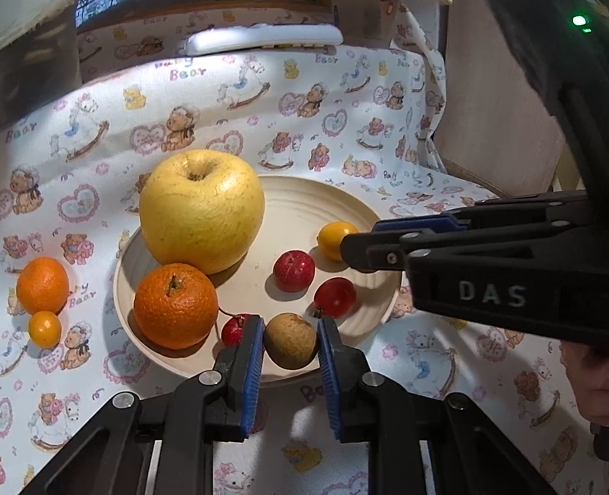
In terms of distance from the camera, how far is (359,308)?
17.6 cm

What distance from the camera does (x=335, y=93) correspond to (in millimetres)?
264

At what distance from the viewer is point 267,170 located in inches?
11.12

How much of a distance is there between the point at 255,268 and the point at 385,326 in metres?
0.098

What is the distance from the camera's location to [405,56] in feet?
0.961

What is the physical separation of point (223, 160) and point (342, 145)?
0.190 m

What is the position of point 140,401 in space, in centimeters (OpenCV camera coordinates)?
(-4.7, 4.5, 6.5)

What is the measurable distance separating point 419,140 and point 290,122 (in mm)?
246

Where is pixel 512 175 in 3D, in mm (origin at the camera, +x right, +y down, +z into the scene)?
(290, -99, 313)

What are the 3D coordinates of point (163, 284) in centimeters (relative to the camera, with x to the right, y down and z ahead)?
(-7.5, 2.0, 13.9)

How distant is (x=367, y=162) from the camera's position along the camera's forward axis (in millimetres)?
349

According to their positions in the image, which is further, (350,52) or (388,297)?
(350,52)

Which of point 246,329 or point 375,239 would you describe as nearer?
point 246,329

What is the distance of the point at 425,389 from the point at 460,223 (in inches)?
3.69

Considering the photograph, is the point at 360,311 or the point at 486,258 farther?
the point at 360,311

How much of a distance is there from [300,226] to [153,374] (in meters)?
0.161

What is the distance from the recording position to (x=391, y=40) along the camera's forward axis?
0.928ft

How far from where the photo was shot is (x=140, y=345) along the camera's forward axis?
4.96 inches

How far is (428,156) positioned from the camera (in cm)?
40.9

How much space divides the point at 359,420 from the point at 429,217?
113 millimetres

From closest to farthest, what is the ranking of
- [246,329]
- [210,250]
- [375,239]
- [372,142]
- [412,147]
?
[246,329]
[375,239]
[210,250]
[372,142]
[412,147]

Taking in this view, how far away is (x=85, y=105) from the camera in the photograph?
5.33 inches

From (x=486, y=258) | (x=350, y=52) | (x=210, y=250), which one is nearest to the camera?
(x=486, y=258)
